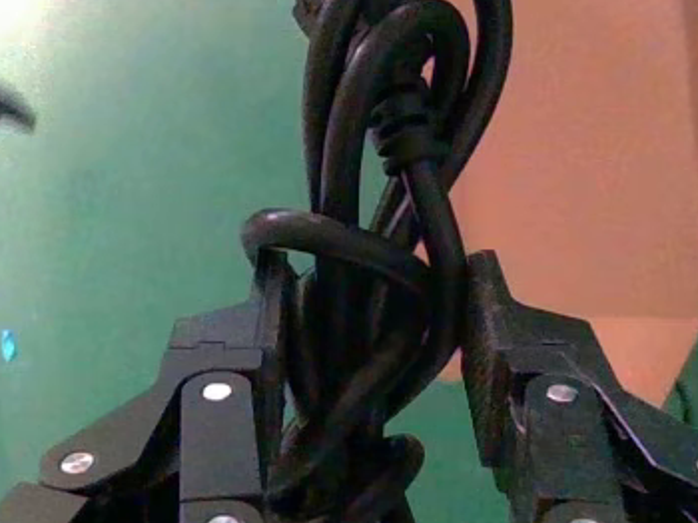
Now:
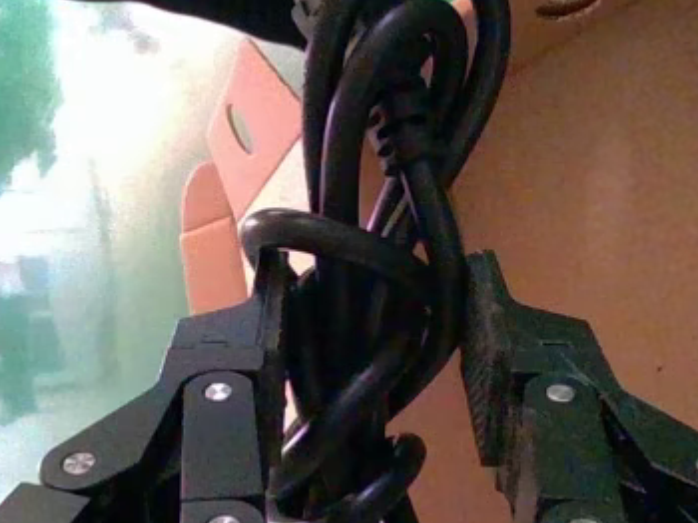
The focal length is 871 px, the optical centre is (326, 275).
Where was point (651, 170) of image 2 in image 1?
out of view
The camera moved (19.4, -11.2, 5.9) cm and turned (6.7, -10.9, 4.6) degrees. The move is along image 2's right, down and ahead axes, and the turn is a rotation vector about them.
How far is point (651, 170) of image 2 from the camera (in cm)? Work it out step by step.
Same point in image 1: out of view, so can't triangulate
Depth ≈ 25.9 cm
